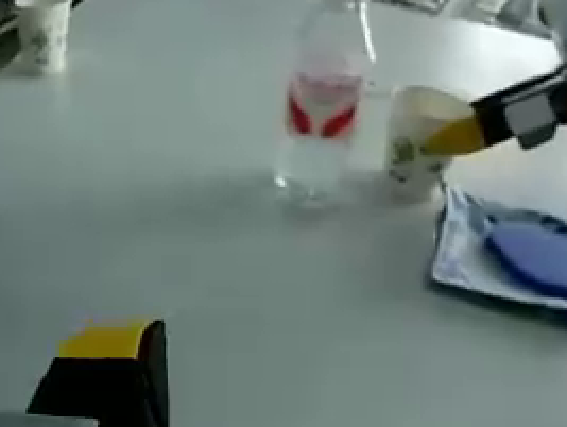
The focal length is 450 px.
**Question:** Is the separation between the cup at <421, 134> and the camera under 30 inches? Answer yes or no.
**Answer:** yes

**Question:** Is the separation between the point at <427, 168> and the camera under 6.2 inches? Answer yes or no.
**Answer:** no

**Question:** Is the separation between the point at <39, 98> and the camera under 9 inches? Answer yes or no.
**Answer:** no

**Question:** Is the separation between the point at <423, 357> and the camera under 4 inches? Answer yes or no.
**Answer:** no

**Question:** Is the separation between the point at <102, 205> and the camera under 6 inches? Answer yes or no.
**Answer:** no

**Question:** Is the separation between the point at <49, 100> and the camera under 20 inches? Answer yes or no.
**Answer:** yes

